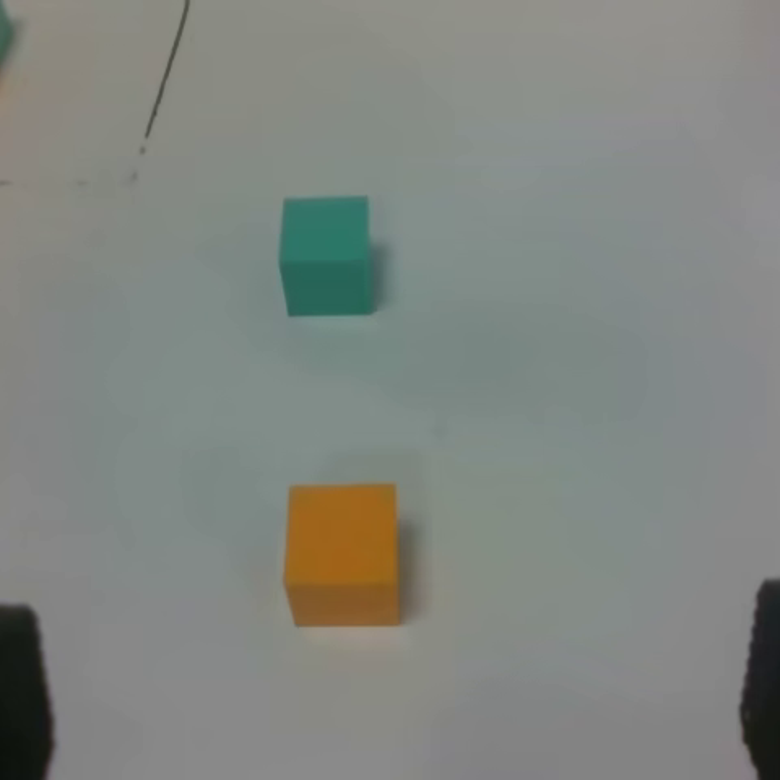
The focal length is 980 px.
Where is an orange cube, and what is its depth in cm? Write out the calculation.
Pixel: (343, 553)
Opposite edges: (342, 485), (342, 626)
Span in pixels = 626 - 485 = 141 px
Physical span ≈ 5.3 cm
Distance = focal length · physical span / span in pixels = 980 · 5.3 / 141 = 36.8 cm
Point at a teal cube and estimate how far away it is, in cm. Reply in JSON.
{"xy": [327, 255], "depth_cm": 44.1}
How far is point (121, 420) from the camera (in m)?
0.44
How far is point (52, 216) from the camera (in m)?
0.53
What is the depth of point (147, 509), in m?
0.41
